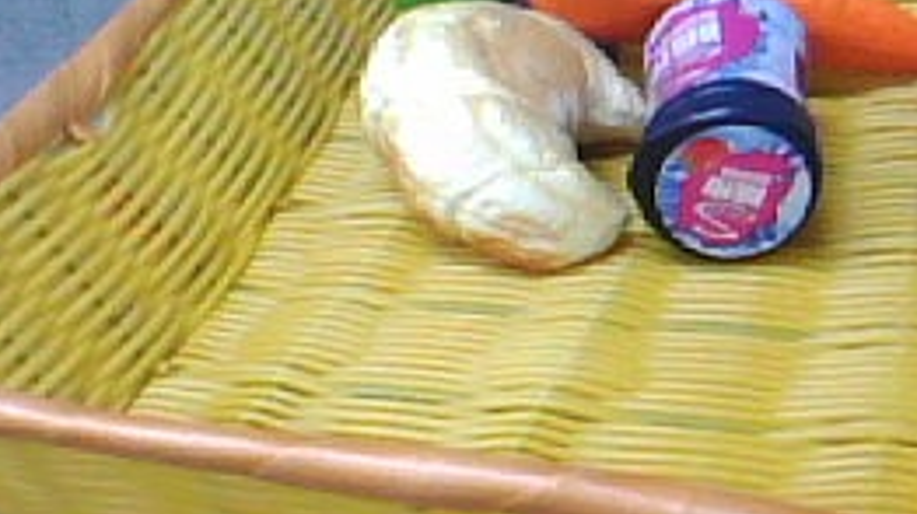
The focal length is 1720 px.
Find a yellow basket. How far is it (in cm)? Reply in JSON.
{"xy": [162, 326], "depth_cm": 44.3}
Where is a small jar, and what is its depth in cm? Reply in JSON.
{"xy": [722, 180], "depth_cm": 45.2}
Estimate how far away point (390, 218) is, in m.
0.496
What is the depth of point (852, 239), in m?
0.477
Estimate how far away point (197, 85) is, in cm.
49.8
